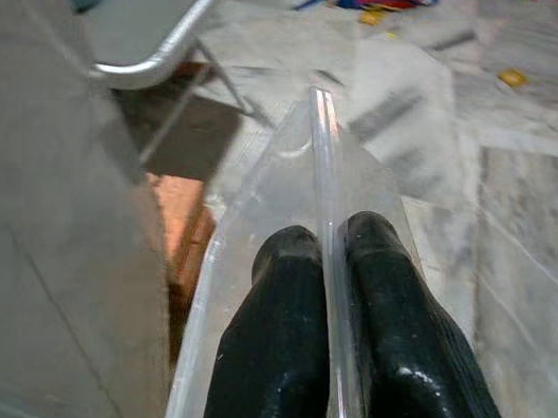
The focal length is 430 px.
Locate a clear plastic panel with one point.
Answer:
(317,166)

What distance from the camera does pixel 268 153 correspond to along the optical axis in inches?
5.88

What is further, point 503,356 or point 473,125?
point 473,125

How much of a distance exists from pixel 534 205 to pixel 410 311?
3.758 ft

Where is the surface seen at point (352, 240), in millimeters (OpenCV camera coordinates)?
(15, 6, 85)

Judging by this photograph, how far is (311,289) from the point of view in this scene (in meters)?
0.068

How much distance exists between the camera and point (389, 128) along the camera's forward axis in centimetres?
118.8

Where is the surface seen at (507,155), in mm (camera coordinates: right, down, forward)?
(615, -144, 1126)

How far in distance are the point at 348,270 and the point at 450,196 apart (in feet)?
3.459

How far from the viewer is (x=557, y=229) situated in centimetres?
99.0

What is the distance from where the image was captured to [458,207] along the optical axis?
3.378 feet

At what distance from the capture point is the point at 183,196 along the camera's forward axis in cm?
82.2

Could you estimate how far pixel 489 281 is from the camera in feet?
3.004

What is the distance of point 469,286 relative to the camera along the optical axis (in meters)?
0.909

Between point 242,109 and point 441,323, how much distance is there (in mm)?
1217

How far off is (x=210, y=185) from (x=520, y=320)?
0.758 m

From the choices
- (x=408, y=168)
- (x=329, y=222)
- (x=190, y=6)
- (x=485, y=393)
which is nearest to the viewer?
(x=485, y=393)

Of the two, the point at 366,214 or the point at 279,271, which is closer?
the point at 279,271
